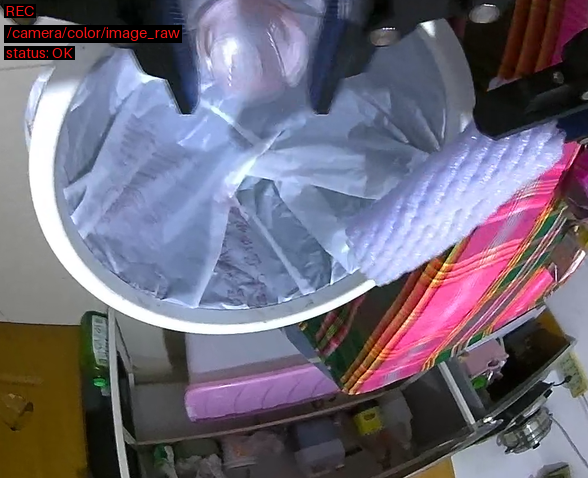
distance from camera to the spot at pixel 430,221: 13.9 centimetres
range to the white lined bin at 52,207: 13.2 centimetres
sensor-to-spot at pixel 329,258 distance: 27.4 centimetres
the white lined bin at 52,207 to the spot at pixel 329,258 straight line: 20.0 centimetres
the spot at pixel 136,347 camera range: 116.7 centimetres
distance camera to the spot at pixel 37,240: 69.5 centimetres
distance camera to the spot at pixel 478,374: 102.9 centimetres
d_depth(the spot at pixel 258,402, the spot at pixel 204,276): 75.3 centimetres
